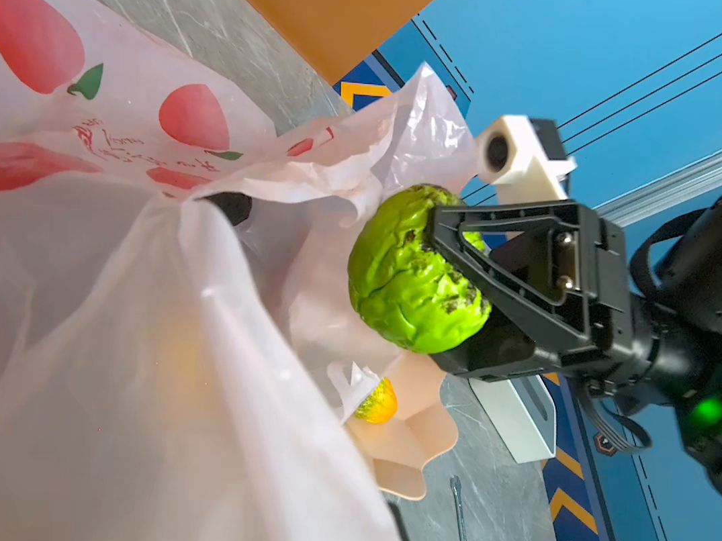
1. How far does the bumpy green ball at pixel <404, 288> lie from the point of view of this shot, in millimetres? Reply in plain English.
The bumpy green ball at pixel <404, 288> is at a depth of 195 mm.
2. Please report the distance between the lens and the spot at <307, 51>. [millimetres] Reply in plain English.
Along the camera's viewing axis, the spot at <307, 51> is 676 mm out.
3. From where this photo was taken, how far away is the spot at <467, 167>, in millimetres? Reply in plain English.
From where the picture was taken, the spot at <467, 167> is about 271 mm away.
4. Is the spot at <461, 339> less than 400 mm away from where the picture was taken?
Yes
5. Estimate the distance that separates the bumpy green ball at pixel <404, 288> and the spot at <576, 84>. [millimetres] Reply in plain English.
The actual distance between the bumpy green ball at pixel <404, 288> and the spot at <576, 84> is close to 699 mm.
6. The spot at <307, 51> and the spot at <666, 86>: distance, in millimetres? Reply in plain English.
The segment joining the spot at <307, 51> and the spot at <666, 86> has a length of 593 mm.
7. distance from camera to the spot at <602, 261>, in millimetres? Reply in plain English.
From the viewpoint of this photo, the spot at <602, 261> is 208 mm away.
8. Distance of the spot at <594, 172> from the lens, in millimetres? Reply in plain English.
The distance from the camera to the spot at <594, 172> is 881 mm.
